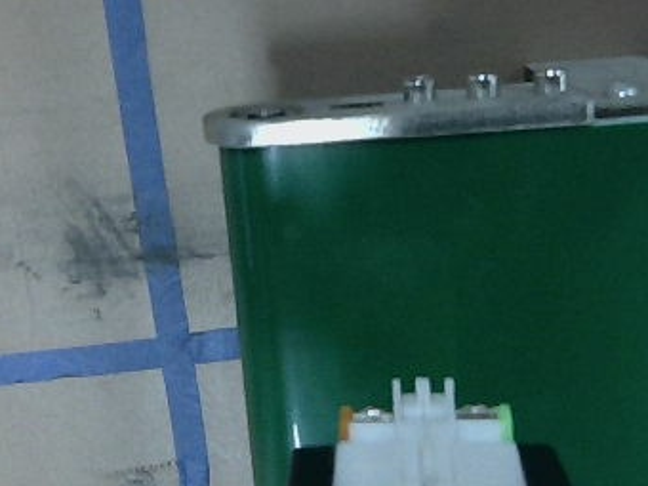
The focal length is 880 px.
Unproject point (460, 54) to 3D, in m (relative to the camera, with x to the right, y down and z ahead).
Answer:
(0.039, -0.054, 0.248)

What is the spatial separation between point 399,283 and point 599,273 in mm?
45

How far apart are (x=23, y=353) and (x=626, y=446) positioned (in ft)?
0.581

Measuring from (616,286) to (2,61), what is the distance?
176mm

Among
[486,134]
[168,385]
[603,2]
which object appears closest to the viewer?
[486,134]

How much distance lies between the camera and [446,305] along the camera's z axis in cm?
19.8

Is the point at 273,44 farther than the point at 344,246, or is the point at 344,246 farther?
the point at 273,44

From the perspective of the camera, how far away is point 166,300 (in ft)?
0.890

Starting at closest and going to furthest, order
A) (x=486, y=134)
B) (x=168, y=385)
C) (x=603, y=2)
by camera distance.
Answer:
(x=486, y=134) < (x=603, y=2) < (x=168, y=385)

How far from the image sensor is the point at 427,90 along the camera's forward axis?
0.636ft

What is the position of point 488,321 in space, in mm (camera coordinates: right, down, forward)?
(37, 18, 199)

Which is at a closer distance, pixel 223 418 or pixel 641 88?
pixel 641 88

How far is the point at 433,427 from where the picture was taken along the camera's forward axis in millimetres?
152

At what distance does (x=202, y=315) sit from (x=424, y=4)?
11.4cm

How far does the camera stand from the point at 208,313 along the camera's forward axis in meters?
0.273

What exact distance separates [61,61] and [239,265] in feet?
0.310

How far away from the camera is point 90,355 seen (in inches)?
10.91

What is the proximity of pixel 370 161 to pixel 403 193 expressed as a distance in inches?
0.40

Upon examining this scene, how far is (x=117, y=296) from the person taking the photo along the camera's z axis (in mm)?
271

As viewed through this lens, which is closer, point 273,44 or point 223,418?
point 273,44

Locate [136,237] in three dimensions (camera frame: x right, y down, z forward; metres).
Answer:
(-0.056, -0.002, 0.265)

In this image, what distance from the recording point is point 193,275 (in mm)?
269

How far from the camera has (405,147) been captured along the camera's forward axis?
18.6 centimetres
